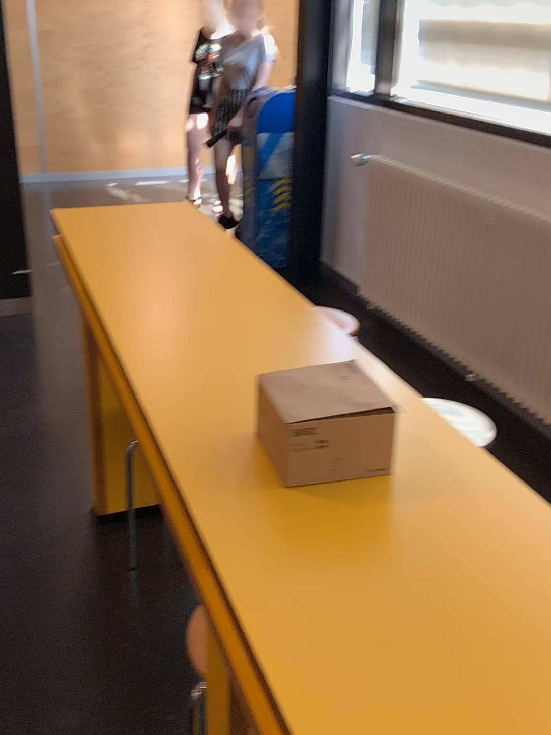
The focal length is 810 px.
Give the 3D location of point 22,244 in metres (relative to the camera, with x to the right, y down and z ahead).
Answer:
(-1.35, -0.66, 4.26)

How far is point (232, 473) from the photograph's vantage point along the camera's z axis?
48.8 inches

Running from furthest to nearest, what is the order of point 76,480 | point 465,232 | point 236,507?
point 465,232 > point 76,480 > point 236,507

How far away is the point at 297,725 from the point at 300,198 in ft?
13.4

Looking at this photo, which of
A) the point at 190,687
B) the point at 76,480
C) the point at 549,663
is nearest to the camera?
the point at 549,663

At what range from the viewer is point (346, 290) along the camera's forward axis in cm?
447

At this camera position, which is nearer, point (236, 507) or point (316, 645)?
point (316, 645)

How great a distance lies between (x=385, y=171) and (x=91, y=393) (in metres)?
2.09

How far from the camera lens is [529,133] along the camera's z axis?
3.09 meters

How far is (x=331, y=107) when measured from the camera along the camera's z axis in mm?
4531

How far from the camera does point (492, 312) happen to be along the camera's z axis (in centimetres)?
334

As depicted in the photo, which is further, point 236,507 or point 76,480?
point 76,480

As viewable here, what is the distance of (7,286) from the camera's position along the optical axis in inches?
168

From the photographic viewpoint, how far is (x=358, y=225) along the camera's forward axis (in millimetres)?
4442

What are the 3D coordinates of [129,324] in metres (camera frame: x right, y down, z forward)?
(-0.32, -0.10, 1.79)

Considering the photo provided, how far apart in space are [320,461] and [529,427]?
7.53ft

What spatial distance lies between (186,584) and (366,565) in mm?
1358

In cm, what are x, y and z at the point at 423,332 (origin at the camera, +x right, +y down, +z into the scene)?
(71, -17, 392)

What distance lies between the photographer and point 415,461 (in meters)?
1.29

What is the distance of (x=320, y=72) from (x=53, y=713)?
3.51m

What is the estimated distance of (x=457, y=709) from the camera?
852mm

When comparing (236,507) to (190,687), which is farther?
(190,687)

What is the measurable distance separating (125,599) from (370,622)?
1.48 meters
